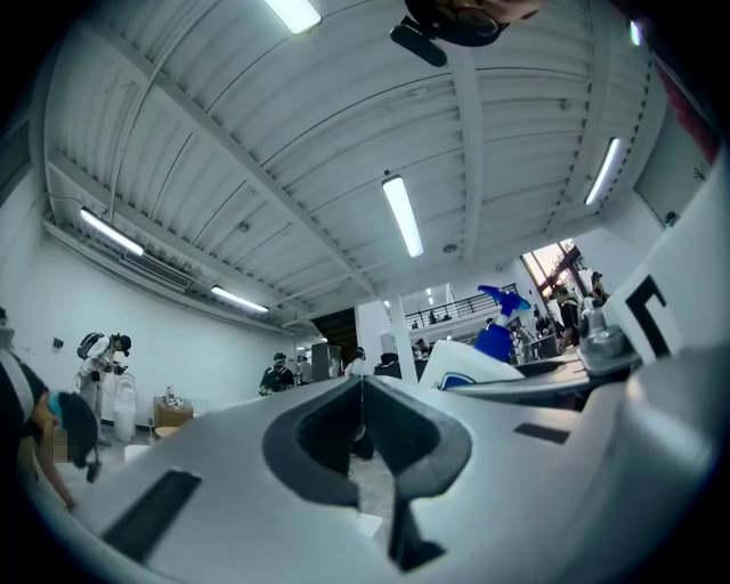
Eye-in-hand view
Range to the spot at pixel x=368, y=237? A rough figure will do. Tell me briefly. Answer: Approximately 8 ft.
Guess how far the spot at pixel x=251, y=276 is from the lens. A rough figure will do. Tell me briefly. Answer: Around 9 ft.
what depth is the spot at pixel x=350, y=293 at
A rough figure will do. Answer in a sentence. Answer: I'd say 12 ft.
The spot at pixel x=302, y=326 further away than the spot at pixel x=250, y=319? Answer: yes
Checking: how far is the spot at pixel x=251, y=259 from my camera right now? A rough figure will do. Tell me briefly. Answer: 8 ft or so.
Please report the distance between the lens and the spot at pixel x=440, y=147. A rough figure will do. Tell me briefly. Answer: Around 4 ft.
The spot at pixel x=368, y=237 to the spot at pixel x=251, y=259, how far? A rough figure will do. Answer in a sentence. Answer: My estimate is 6 ft.
